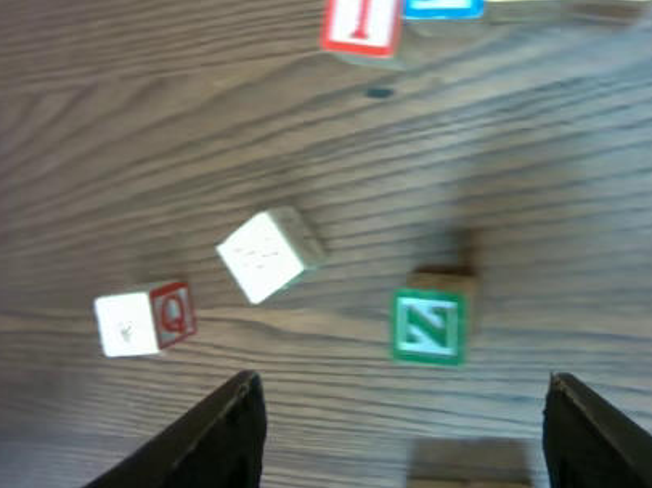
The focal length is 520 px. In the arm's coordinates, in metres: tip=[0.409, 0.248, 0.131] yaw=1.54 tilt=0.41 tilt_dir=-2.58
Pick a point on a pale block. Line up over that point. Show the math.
Pale block: pixel (272, 251)
Going straight down, the gripper lands at: (477, 260)
Gap right in the picture ≈ -0.084 m
Gap up in the picture ≈ 0.005 m
Picture right, in the arm's axes = (cos(yaw), sin(yaw)) = (cos(1.54), sin(1.54)) = (0.031, 1.000)
Picture up, in the arm's axes = (-sin(yaw), cos(yaw)) = (-1.000, 0.031)
Move = gap right × picture right + gap up × picture up = -0.084 × (0.031, 1.000) + 0.005 × (-1.000, 0.031) = (-0.008, -0.084) m
Goal = tip + move = (0.409, 0.248) + (-0.008, -0.084) = (0.401, 0.164) m
Distance to move = √((-0.008)² + (-0.084)²) = 0.084 m
Already lined up (within 0.02 m)? 0.084 ≥ 0.02, so no
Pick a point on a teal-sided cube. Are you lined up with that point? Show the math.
Teal-sided cube: pixel (432, 305)
Going straight down, the gripper lands at: (477, 260)
Gap right in the picture ≈ -0.015 m
Gap up in the picture ≈ -0.012 m
Picture right, in the arm's axes = (cos(yaw), sin(yaw)) = (cos(1.54), sin(1.54)) = (0.031, 1.000)
Picture up, in the arm's axes = (-sin(yaw), cos(yaw)) = (-1.000, 0.031)
Move = gap right × picture right + gap up × picture up = -0.015 × (0.031, 1.000) + (-0.012) × (-1.000, 0.031) = (0.012, -0.015) m
Goal = tip + move = (0.409, 0.248) + (0.012, -0.015) = (0.421, 0.233) m
Distance to move = √(0.012² + (-0.015)²) = 0.019 m
Lined up (within 0.02 m)? 0.019 < 0.02, so yes
